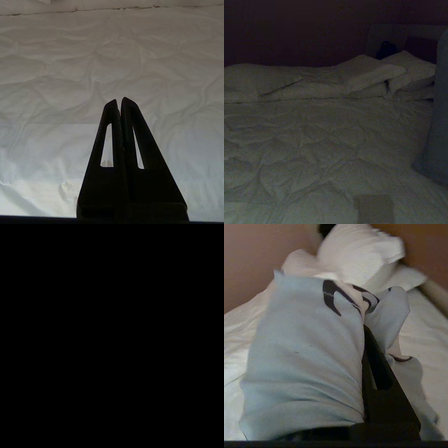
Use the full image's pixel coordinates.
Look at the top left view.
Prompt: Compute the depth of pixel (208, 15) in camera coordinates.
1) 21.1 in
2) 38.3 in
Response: 2

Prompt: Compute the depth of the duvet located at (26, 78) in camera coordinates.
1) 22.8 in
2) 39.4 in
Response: 1

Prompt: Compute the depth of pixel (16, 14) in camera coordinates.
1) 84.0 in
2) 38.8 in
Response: 2

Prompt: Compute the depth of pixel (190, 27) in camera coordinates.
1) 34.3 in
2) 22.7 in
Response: 1

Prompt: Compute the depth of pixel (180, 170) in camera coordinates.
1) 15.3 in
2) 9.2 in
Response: 1

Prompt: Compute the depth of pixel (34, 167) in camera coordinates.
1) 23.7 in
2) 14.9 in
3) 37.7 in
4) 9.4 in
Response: 2

